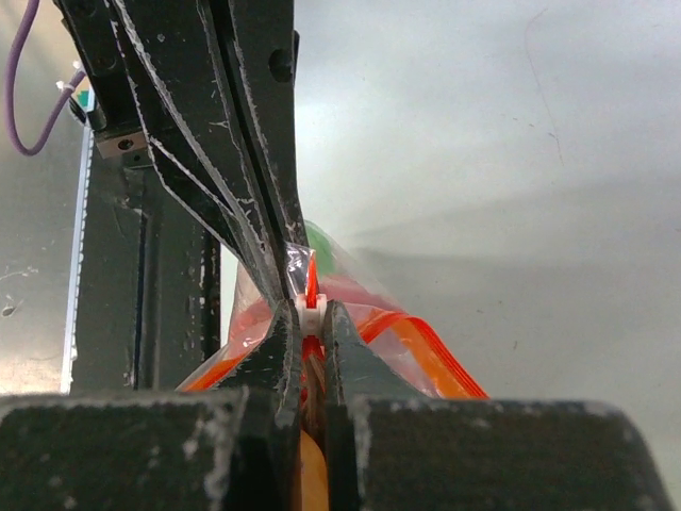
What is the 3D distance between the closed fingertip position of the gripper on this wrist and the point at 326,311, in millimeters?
20

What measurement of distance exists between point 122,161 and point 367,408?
46.6 cm

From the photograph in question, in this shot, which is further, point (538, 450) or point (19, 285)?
point (19, 285)

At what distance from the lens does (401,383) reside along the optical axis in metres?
0.082

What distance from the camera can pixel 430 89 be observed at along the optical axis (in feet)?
1.443

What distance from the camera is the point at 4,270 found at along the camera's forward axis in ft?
1.363

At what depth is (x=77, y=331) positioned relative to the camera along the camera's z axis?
39.4cm

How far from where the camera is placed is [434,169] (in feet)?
1.369

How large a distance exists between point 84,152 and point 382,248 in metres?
0.311

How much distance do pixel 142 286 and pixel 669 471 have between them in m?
0.441

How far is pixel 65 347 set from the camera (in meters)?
0.392

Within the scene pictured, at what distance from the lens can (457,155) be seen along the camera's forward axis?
0.420m

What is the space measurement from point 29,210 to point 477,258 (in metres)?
0.425

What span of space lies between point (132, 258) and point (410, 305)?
25.3cm

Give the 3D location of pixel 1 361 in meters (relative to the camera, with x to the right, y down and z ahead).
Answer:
(-0.304, 0.095, 0.392)

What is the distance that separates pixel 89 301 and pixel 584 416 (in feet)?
1.446

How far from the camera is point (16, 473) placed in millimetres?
30

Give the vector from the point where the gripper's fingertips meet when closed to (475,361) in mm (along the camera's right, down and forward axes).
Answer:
(115, 67, 221)

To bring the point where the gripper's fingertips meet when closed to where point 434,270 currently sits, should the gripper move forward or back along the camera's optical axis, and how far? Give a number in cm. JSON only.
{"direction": "forward", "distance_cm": 24.3}

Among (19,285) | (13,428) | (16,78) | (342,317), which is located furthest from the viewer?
(16,78)

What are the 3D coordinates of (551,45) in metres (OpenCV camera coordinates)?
(0.201, -0.200, 0.444)

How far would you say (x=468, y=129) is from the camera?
1.397 ft

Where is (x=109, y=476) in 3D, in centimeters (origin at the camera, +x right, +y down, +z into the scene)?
(-1.6, 1.5, 3.0)

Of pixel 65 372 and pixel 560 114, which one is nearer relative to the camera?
pixel 65 372

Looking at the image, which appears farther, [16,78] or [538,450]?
[16,78]

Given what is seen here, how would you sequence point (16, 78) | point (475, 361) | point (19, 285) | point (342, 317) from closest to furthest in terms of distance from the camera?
point (342, 317)
point (475, 361)
point (19, 285)
point (16, 78)

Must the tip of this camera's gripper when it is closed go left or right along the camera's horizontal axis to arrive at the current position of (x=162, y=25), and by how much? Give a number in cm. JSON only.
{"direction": "left", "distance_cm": 3.7}
